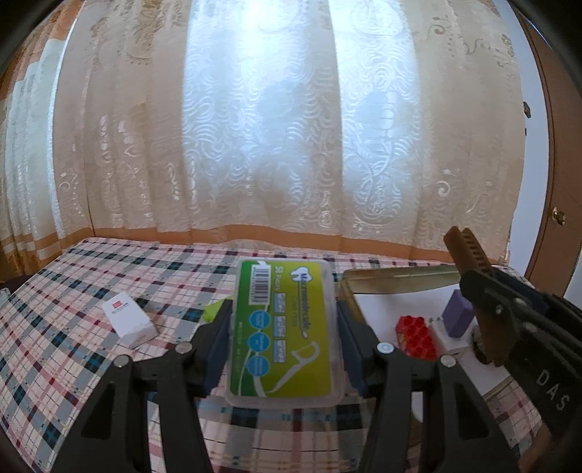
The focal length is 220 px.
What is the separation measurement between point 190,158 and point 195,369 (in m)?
0.354

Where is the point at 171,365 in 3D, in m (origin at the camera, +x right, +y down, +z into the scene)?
(-0.040, 0.041, 0.064)

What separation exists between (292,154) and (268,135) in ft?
0.185

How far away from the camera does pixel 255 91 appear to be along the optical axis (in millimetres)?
317

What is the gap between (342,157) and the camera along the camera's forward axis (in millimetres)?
329

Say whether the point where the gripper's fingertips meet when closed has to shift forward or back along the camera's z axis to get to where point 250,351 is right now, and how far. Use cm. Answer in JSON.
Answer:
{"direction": "back", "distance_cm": 4.2}

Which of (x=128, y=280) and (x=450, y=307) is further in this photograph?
(x=128, y=280)

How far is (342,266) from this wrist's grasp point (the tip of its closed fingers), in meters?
0.255

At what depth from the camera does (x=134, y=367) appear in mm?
63

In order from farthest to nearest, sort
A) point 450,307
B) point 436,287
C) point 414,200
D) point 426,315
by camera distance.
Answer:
point 414,200, point 436,287, point 426,315, point 450,307

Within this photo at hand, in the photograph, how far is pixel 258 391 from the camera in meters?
0.077

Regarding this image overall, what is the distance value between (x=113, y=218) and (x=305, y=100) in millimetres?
469

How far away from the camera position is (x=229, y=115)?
1.063 feet

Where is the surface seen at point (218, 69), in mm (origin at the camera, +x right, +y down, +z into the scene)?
(-111, -302, 272)

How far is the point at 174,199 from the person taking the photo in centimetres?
37.3

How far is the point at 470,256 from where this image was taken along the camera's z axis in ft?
0.344

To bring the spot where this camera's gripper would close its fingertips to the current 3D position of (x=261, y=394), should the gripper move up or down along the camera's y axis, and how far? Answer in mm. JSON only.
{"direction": "down", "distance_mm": 25}

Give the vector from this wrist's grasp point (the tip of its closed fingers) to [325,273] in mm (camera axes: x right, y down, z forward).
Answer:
(21, -22, -15)

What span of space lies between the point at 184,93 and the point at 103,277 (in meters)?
0.335

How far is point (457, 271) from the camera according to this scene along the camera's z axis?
0.926 feet

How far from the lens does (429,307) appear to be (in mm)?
253

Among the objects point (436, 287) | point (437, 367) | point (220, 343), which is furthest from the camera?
point (436, 287)

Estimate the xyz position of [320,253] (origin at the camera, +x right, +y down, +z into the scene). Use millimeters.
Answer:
(65, 7, 398)

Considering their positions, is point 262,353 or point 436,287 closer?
point 262,353

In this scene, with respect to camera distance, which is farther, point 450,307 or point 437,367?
point 450,307

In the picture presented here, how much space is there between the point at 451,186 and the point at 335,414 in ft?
1.364

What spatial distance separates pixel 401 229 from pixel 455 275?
13.5 centimetres
